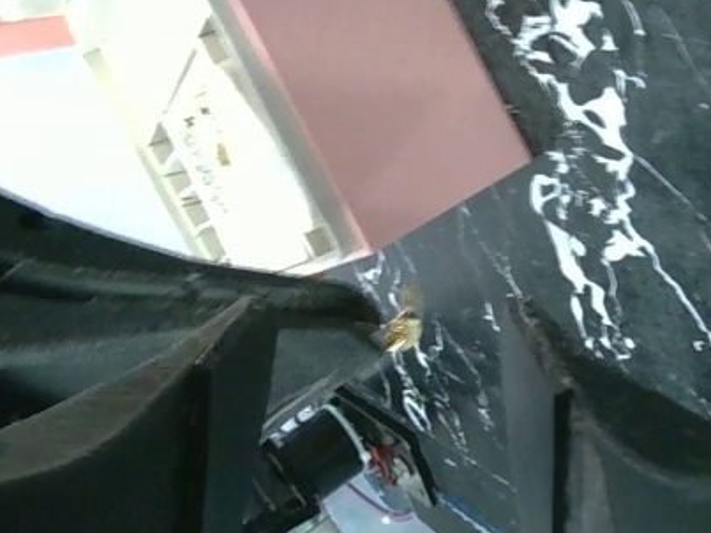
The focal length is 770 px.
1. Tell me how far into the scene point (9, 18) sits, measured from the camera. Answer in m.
0.427
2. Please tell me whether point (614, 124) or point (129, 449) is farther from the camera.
point (614, 124)
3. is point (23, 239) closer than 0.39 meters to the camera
Yes
